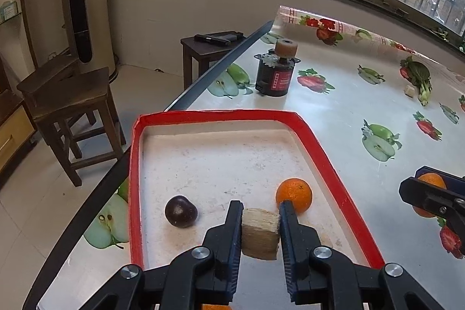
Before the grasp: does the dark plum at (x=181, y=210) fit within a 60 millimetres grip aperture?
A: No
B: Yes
B
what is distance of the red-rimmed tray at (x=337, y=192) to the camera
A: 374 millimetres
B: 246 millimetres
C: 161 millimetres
B
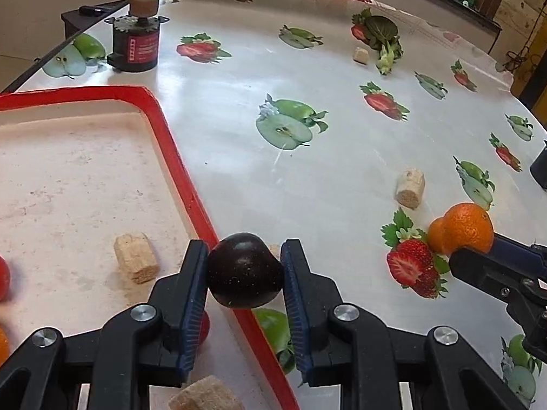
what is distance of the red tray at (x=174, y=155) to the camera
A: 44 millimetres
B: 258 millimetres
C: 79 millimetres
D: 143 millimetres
B
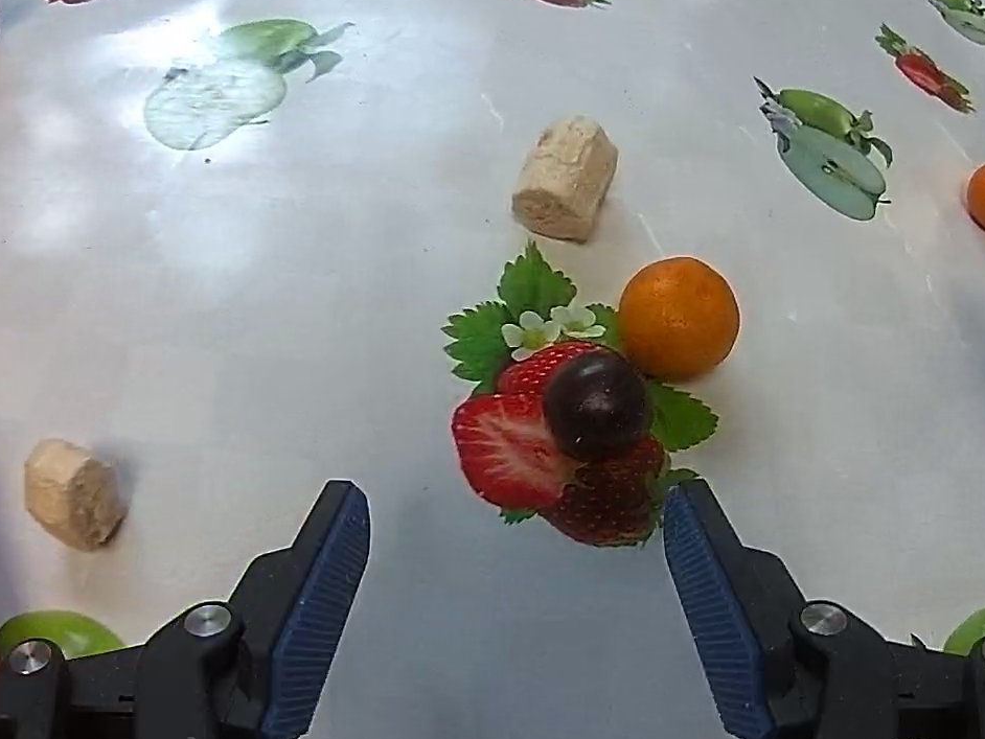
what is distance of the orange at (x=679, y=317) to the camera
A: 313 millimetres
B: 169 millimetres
B
